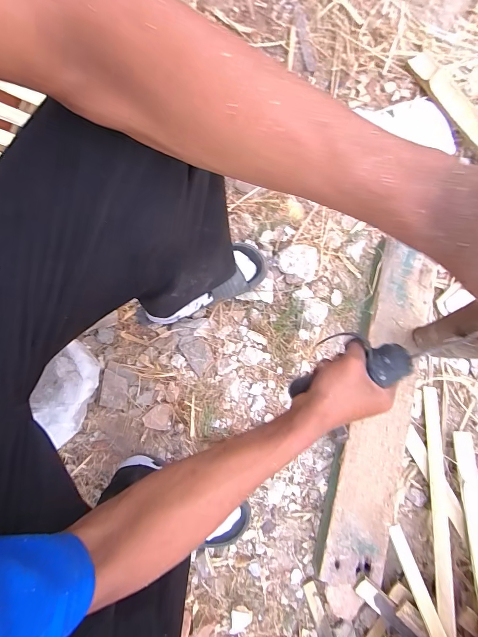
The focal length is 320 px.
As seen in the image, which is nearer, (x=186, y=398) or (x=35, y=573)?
(x=35, y=573)

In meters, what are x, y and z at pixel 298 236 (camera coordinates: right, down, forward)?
(0.129, -0.177, 0.685)

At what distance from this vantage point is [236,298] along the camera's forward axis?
2.251 ft

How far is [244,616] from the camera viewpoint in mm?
578

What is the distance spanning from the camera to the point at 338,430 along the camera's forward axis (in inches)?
22.79

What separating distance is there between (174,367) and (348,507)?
421 mm

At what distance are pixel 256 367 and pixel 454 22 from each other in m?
1.036

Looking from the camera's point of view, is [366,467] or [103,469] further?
[103,469]

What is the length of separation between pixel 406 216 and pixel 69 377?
0.530 metres

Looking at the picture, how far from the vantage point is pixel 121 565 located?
9.54 inches

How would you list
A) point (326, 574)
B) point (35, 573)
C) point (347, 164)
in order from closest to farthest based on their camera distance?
1. point (347, 164)
2. point (35, 573)
3. point (326, 574)

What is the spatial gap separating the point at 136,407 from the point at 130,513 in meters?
0.401

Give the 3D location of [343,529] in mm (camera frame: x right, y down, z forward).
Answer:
(188, 379, 570)

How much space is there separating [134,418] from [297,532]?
1.296 ft

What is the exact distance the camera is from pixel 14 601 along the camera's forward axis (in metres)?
0.187

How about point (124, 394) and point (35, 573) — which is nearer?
point (35, 573)

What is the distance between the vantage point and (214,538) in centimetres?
57.2

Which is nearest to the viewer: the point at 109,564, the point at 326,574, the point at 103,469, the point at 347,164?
the point at 347,164

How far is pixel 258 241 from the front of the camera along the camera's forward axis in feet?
2.212

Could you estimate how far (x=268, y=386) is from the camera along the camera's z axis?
648 mm

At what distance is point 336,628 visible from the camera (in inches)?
22.70

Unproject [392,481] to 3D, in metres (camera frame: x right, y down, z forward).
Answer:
(0.283, 0.300, 0.583)

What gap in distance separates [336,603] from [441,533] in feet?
0.736
